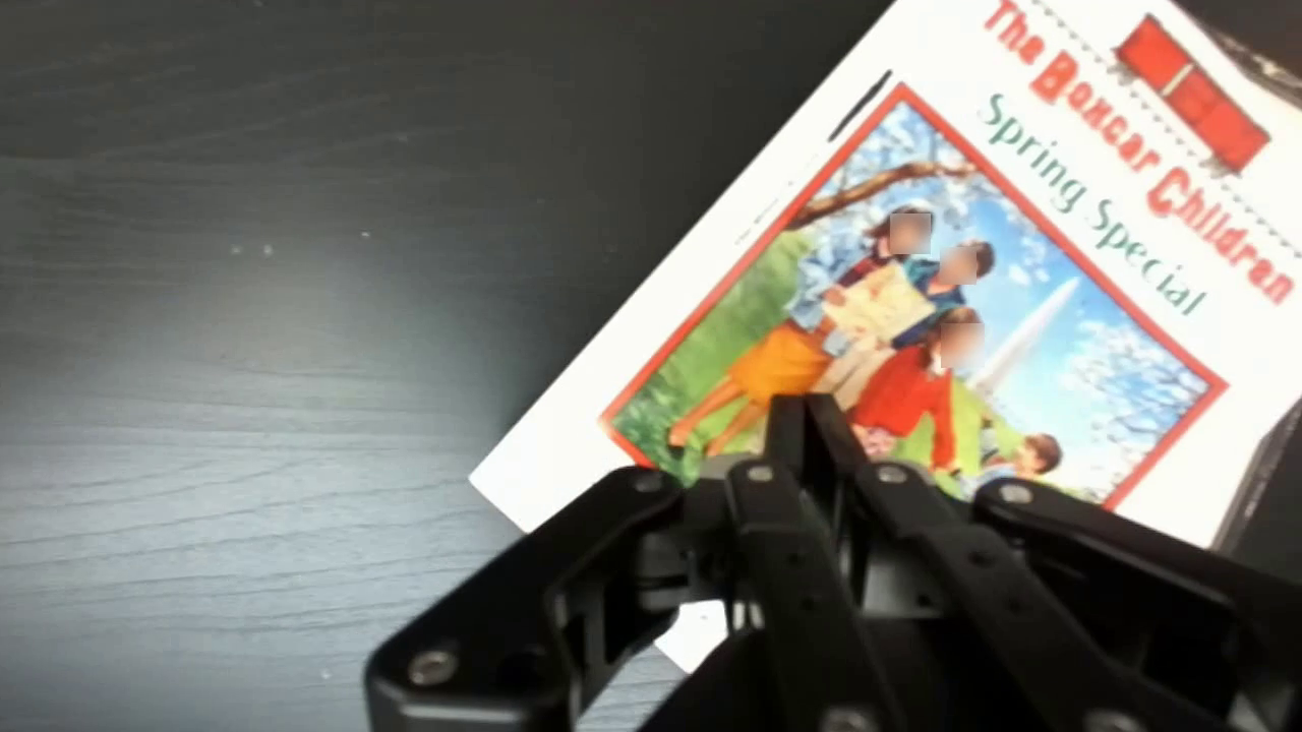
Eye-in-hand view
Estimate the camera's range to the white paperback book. 184 mm
